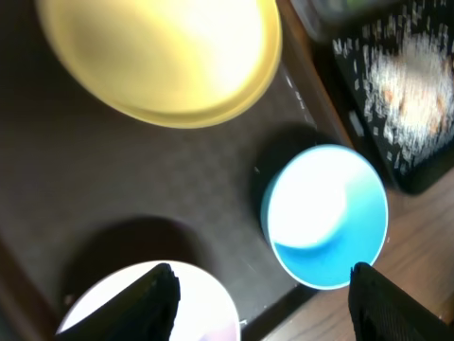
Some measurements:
In a per-half count of items, which half's total, left or right, does the light blue bowl @ (324, 212) add to?
=> Right.
Gust hitting the light blue bowl @ (324, 212) on its centre-facing side: would it move right or left in the photo?
=> Right.
